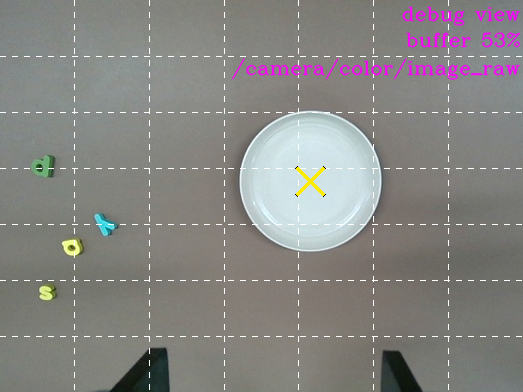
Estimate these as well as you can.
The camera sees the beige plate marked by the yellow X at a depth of 53 centimeters.
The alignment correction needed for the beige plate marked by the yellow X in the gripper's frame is 3 centimeters to the right and 8 centimeters up.
